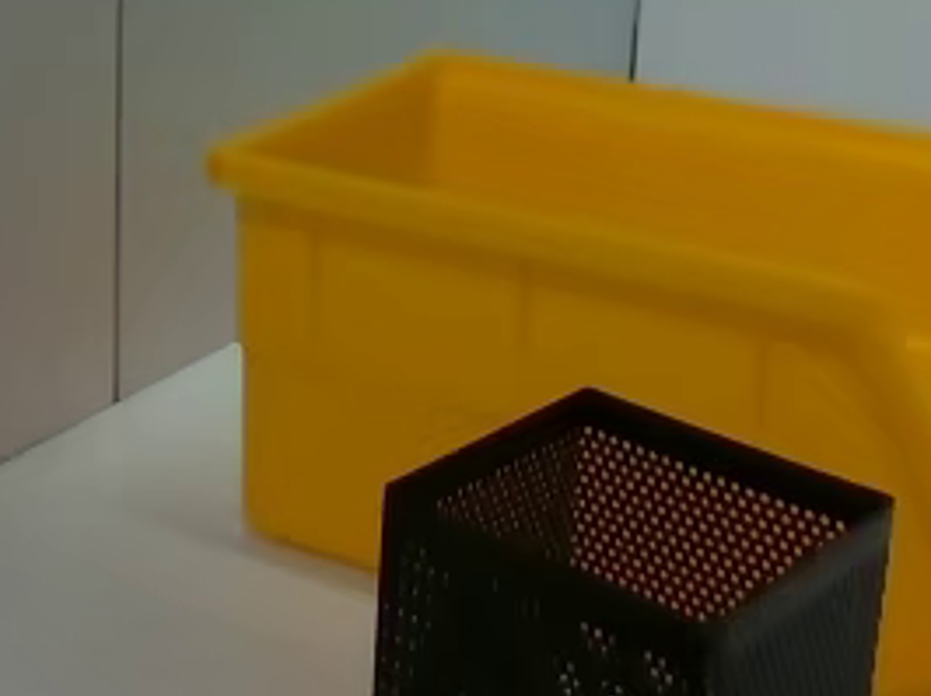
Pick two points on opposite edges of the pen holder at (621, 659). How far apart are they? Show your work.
Physical size ~ 9.7 cm
Opposite edges: (375, 638), (874, 665)
Size in the image = sqrt((874 - 375)**2 + (665 - 638)**2) = 500 px
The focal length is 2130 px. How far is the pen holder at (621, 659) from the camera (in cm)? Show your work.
Depth = focal length * physical size / size in the image = 2130 * 9.7 / 500 = 41.3 cm
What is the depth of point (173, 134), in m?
0.712
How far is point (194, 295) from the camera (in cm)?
74.1
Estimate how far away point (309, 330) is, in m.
0.585
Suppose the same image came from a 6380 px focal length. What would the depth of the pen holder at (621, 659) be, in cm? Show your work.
Depth = focal length * physical size / size in the image = 6380 * 9.7 / 500 = 123.8 cm
